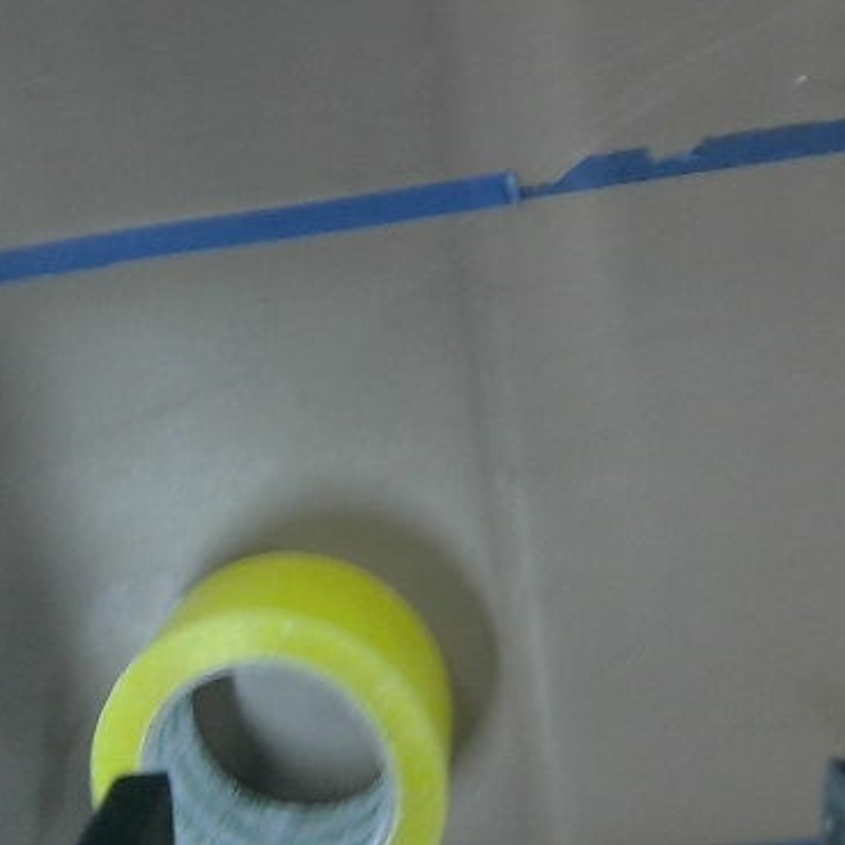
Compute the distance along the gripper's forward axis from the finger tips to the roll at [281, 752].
~8.2 inches.
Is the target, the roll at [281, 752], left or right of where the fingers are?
Left.
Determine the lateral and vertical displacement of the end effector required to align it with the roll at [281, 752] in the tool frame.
Left by 2.3 inches / down by 3.3 inches.
